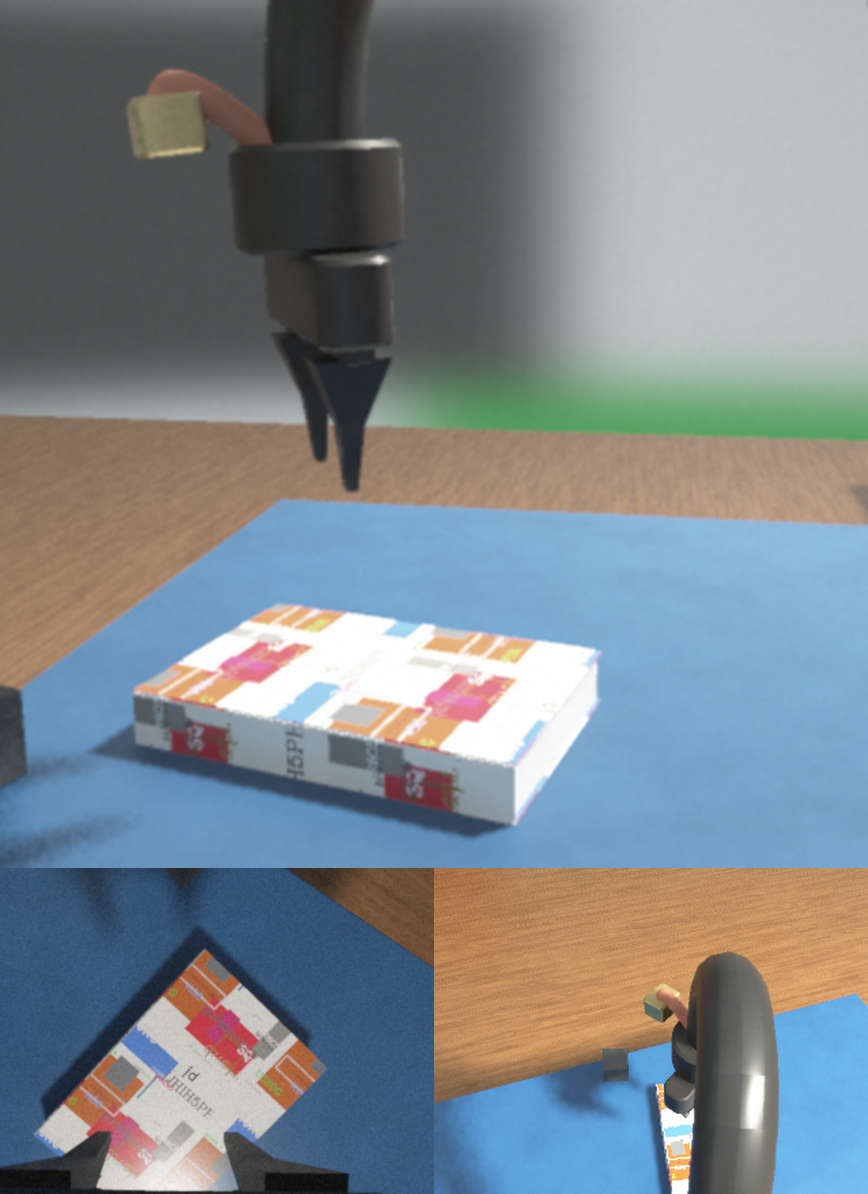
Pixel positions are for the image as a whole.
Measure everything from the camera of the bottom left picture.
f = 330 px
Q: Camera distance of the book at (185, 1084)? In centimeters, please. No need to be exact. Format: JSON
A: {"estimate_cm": 25}
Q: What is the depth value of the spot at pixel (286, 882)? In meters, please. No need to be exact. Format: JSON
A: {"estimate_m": 0.27}
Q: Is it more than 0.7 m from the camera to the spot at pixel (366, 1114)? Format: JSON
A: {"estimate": false}
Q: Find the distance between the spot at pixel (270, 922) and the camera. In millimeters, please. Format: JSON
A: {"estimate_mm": 274}
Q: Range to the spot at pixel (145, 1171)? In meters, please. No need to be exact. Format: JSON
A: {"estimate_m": 0.25}
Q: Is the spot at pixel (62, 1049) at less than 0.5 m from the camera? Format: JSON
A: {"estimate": true}
